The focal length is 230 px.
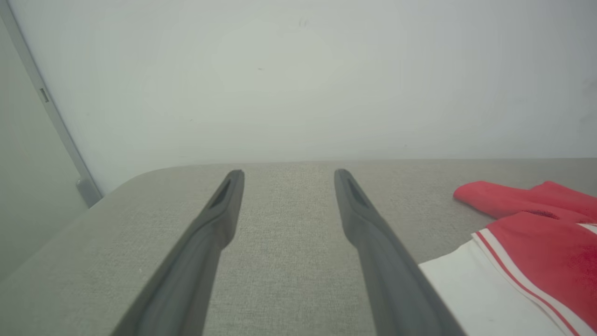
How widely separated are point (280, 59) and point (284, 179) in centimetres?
30.8

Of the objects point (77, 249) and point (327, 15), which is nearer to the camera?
point (77, 249)

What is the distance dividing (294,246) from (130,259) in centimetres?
19.0

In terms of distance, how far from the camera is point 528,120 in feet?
1.838

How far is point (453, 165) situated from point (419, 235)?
0.218 m

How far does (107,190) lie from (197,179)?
0.576 metres

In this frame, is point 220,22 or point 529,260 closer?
point 529,260

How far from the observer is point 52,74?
576mm

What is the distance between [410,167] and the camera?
1.319 feet

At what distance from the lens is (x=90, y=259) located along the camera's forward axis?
26.1 centimetres

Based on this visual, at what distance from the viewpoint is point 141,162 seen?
0.691 meters

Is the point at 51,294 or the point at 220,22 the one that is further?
the point at 220,22

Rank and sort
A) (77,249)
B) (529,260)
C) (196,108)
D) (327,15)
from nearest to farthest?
(529,260) < (77,249) < (327,15) < (196,108)

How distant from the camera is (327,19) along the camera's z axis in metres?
0.493

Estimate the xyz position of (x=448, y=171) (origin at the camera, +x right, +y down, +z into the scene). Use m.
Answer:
(0.259, 0.017, 0.380)

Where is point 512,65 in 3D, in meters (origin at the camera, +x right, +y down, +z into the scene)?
(0.511, -0.226, 0.506)

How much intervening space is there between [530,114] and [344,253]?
2.201 feet

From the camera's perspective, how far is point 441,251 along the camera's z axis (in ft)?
0.766

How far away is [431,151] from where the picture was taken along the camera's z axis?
0.617 m

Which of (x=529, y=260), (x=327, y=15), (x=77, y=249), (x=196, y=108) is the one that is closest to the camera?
(x=529, y=260)

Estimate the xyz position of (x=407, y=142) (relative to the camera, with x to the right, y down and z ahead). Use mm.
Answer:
(300, -52, 609)

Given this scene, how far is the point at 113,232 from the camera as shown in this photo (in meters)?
0.301

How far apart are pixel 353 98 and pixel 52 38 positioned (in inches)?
30.54
